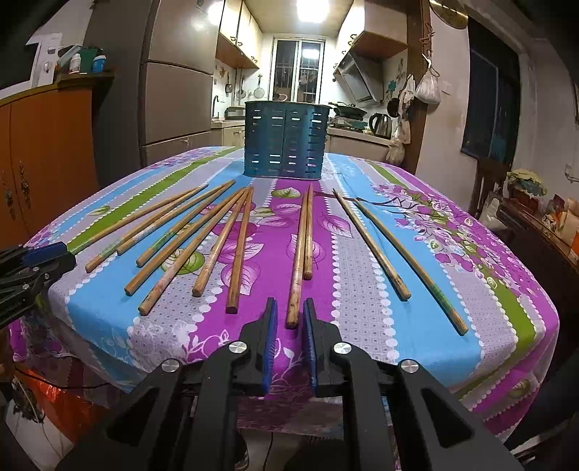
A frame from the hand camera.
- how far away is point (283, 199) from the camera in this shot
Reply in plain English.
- Point (283, 199) sits about 0.303 m away.
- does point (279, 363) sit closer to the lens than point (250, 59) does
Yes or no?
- yes
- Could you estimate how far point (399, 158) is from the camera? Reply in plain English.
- Approximately 1.305 m.
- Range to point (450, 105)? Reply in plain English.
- The camera is 0.974 m from point (450, 105).
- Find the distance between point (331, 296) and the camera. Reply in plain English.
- Around 0.150 m.
